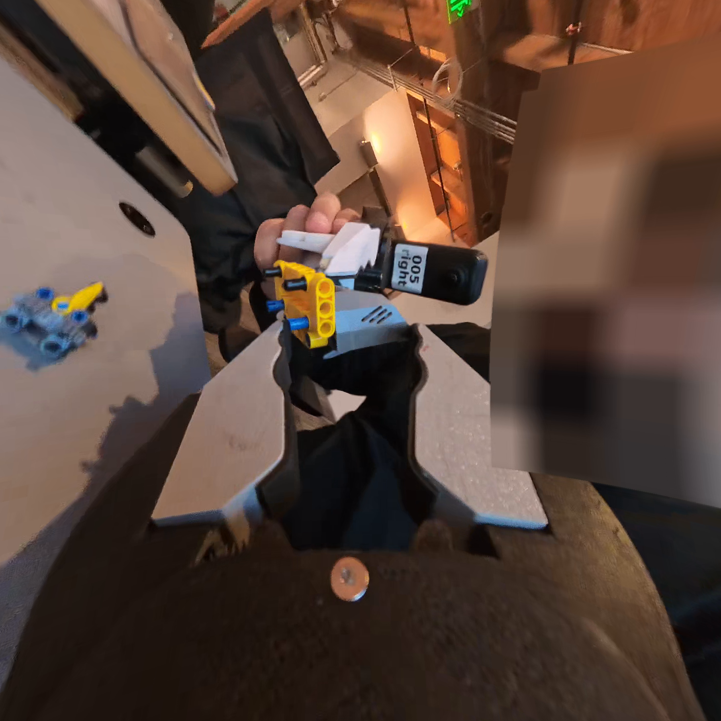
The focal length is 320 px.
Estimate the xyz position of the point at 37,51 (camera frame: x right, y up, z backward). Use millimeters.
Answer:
(-271, 260, -257)

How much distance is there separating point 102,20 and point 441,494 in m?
0.402

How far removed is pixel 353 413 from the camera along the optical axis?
0.439m

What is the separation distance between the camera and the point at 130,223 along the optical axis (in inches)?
10.52

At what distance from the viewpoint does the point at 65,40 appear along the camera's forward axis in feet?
0.823

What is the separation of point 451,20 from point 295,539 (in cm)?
466.0

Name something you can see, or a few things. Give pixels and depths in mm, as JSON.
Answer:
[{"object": "table", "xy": [52, 406], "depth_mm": 131}]

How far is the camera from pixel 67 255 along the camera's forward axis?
7.26 inches

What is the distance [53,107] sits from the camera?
0.843 feet

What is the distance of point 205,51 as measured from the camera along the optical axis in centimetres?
82.6

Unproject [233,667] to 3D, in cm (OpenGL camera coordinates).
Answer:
(-1.6, -4.0, -4.2)

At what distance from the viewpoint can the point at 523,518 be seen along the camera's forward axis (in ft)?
0.208

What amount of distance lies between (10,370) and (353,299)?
5.61 inches

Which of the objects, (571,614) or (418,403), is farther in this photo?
(418,403)

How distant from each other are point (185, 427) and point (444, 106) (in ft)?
17.231

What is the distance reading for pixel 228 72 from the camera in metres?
0.863

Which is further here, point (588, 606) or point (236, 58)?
point (236, 58)

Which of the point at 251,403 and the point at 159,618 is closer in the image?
the point at 159,618
